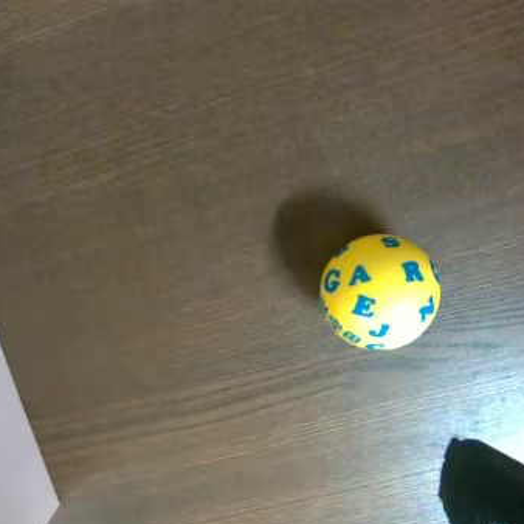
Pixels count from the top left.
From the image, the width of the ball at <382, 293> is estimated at 6.2 centimetres.
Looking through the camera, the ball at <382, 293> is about 26.1 centimetres away.
